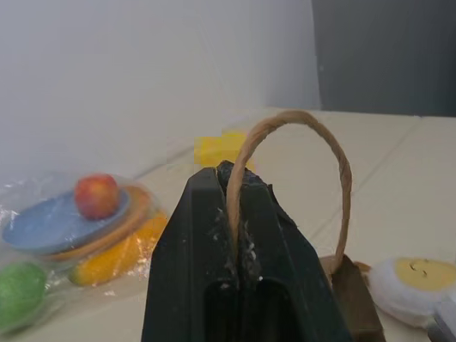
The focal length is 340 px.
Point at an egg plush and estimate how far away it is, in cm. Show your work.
Position in the image: (409, 287)
Edge pixels: (418, 258), (418, 326)
Apparent size = 326 − 258 = 68 px
True size ≈ 5.6 cm
Distance = focal length × true size / apparent size = 340 × 5.6 / 68 = 28.0 cm
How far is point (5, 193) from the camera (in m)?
0.483
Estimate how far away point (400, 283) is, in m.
0.287
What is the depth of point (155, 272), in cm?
6.1
